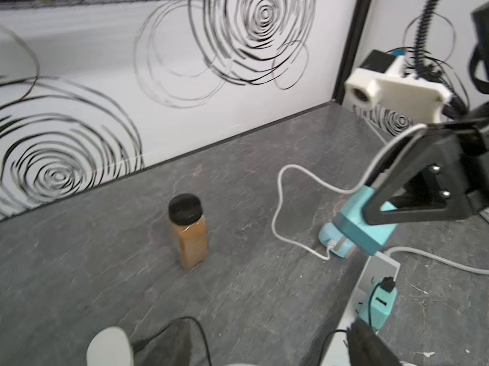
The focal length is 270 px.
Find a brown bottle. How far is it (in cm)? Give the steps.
Pixel: (185, 207)
Edges: (173, 235), (205, 228)
Apparent size = sqrt((205 - 173)**2 + (235 - 228)**2) = 33 px
True size ~ 4.2 cm
Distance = focal length * true size / apparent size = 270 * 4.2 / 33 = 34.4 cm
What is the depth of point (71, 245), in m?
0.410
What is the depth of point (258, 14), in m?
0.573
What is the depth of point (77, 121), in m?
0.467
